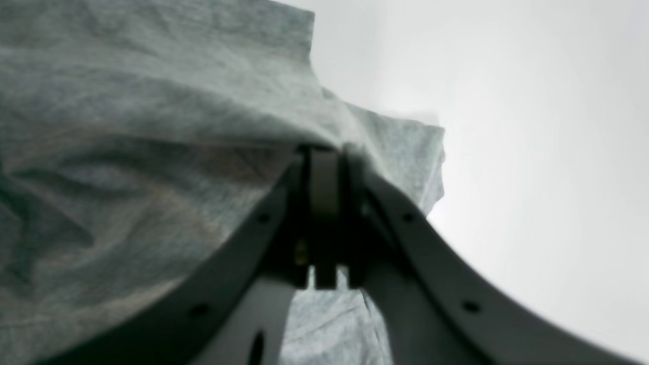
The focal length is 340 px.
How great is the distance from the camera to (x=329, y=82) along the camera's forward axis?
8.39 inches

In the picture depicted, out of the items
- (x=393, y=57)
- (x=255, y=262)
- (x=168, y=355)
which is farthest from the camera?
(x=393, y=57)

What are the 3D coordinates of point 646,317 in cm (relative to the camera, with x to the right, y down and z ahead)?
(31.6, 13.3, 32.0)

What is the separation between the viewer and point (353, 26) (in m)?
0.214

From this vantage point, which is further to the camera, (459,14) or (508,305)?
(459,14)

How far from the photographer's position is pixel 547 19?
0.839 feet

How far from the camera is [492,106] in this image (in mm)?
249

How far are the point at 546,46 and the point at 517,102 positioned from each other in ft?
0.162

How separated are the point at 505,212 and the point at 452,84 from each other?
110mm

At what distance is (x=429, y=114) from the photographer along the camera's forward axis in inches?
9.26

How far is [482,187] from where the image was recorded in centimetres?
25.6

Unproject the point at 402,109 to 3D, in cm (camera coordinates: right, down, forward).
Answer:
(5.2, -4.9, 22.9)

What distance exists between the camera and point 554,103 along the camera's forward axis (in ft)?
0.868

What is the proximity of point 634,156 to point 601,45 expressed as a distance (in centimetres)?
10.5

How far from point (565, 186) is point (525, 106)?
0.079 metres

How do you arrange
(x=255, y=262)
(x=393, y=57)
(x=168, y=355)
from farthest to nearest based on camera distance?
(x=393, y=57) > (x=255, y=262) > (x=168, y=355)

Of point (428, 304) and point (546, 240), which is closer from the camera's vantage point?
point (428, 304)

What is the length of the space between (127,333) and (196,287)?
0.013m

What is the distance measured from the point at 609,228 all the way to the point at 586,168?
0.066 m

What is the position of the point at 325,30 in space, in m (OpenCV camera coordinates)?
(0.001, -0.092, 0.209)

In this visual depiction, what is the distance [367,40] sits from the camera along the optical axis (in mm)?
218

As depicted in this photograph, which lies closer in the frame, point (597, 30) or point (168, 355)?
point (168, 355)

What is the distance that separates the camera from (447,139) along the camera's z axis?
0.795ft
